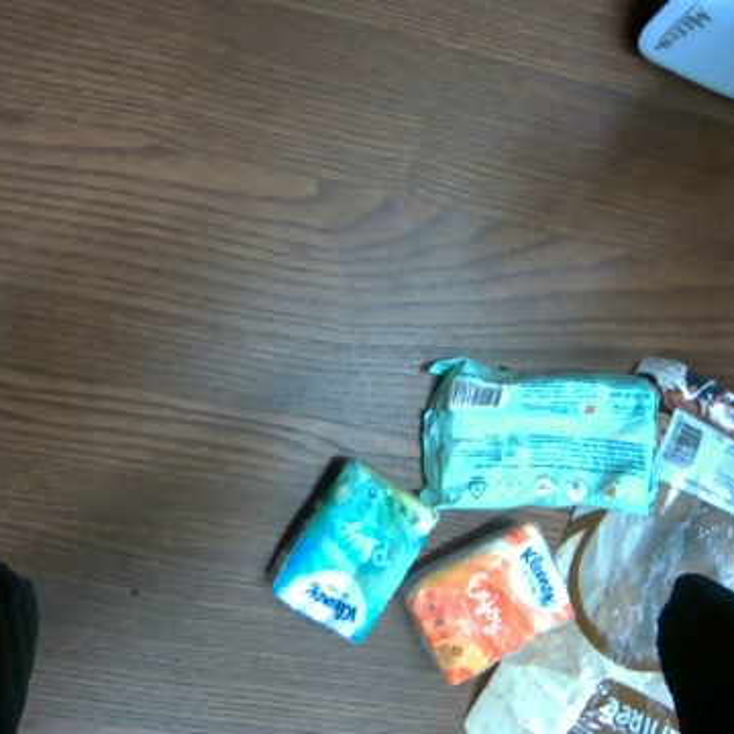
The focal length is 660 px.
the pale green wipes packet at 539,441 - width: 6.5 centimeters
